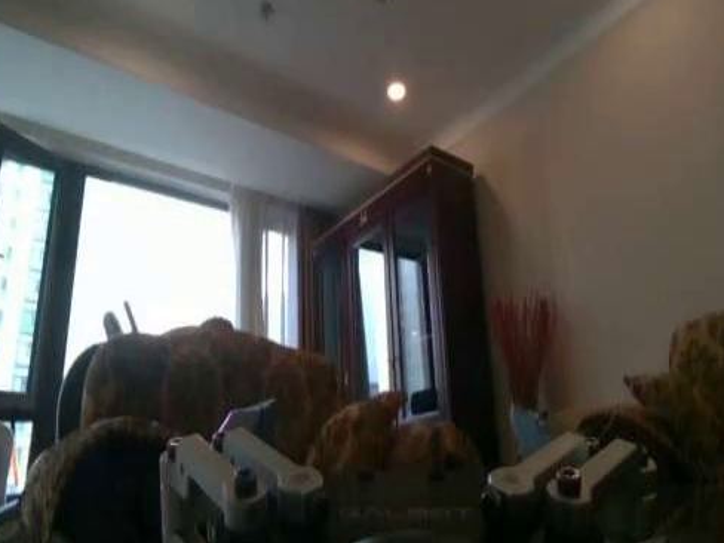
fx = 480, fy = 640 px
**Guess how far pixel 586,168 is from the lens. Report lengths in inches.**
I'd say 107.5 inches.

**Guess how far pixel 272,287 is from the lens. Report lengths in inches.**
I'd say 170.2 inches.

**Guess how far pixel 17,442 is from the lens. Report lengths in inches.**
I'd say 123.8 inches.

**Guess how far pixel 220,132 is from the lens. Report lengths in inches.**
I'd say 134.6 inches.

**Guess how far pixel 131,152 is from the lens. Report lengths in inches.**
I'd say 147.3 inches.

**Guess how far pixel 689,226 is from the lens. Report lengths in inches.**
I'd say 89.3 inches.

